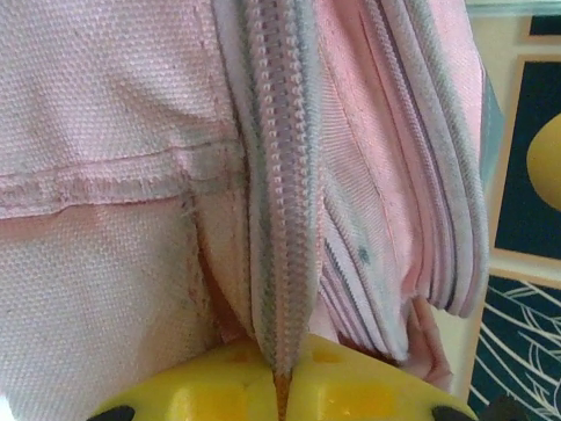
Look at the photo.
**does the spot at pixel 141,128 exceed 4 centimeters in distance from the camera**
Yes.

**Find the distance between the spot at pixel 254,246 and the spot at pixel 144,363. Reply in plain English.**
They're about 3.1 centimeters apart.

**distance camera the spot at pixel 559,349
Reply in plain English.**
The camera is 69.2 centimeters from the spot at pixel 559,349.

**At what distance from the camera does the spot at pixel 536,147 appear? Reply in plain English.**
The spot at pixel 536,147 sits about 72.8 centimeters away.

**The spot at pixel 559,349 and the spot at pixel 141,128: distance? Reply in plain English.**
Approximately 78.7 centimeters.

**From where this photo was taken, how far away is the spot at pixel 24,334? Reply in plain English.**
Depth: 7.8 centimeters.

